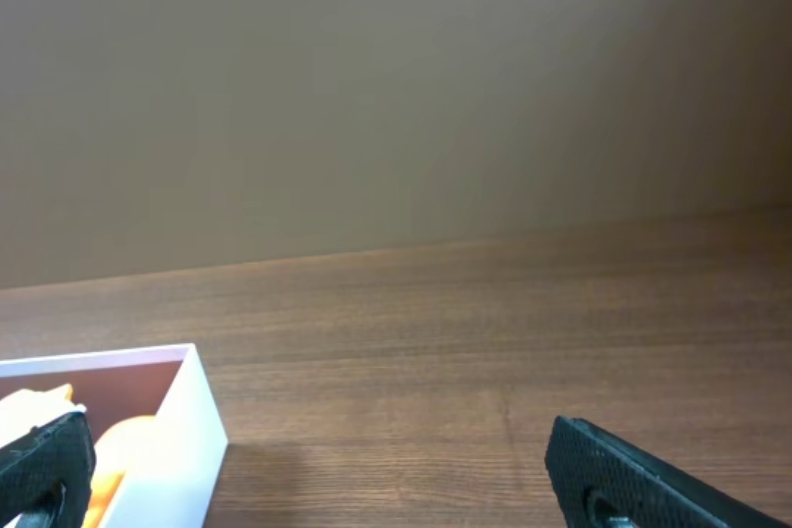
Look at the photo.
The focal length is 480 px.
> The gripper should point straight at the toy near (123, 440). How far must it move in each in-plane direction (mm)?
left 130, then down 149
